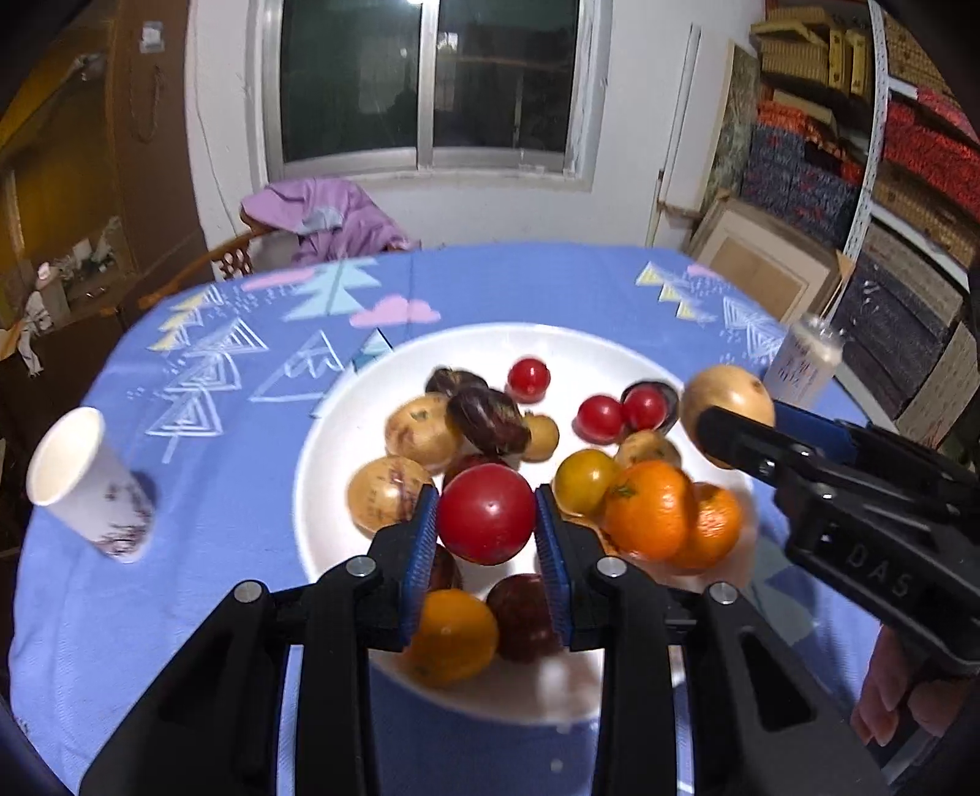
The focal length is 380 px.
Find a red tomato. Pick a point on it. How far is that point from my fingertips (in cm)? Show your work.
Where the fingertips would meet: at (483, 502), depth ≈ 13.1 cm
Red tomato: at (484, 515), depth ≈ 10.3 cm
Ahead = object depth - fingertip depth = 10.3 - 13.1 = -2.8 cm
Right of the fingertips ≈ 0.0 cm
Down from the fingertips ≈ -0.4 cm
Total distance = sqrt(ahead^2 + right^2 + down^2) = sqrt((-2.8)^2 + 0.0^2 + (-0.4)^2) = 2.8 cm
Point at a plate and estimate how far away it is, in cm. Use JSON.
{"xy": [559, 689], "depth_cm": 12.2}
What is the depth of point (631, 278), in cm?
45.2
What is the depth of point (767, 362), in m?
0.341
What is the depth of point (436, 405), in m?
0.209
